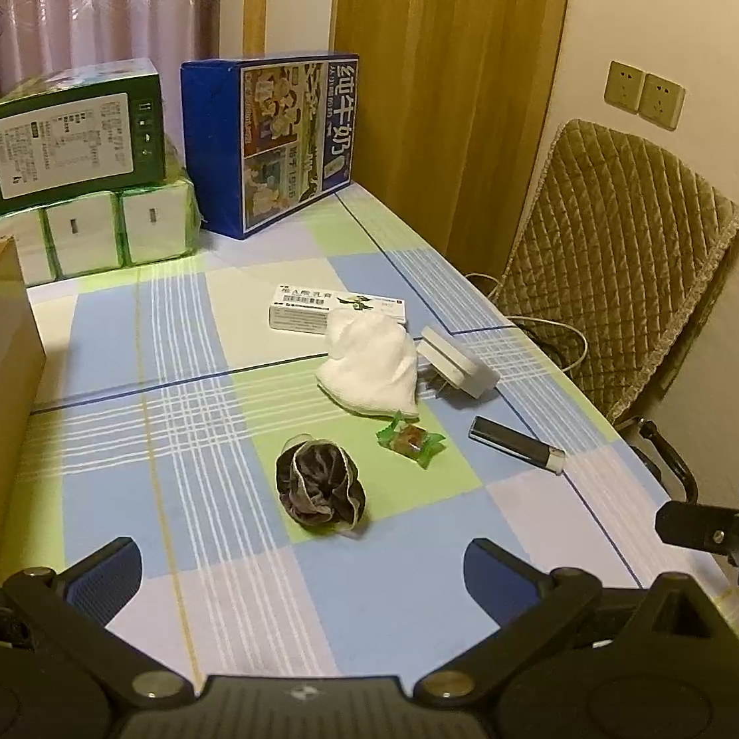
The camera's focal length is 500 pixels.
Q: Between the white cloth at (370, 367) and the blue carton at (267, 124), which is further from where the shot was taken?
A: The blue carton
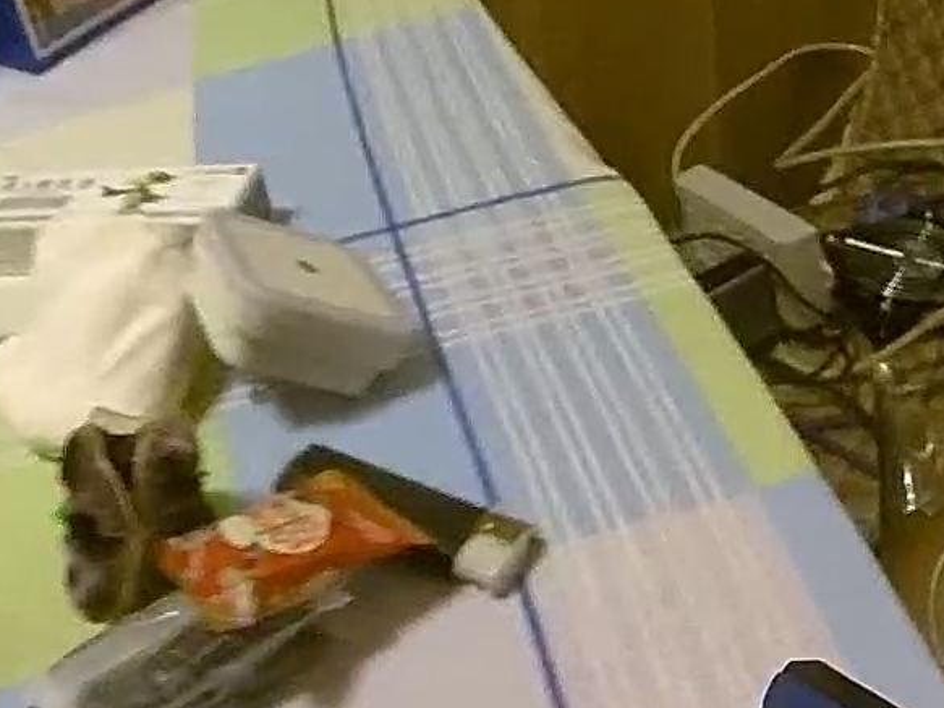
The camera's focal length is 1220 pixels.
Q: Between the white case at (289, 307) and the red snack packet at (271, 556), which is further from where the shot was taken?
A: The white case
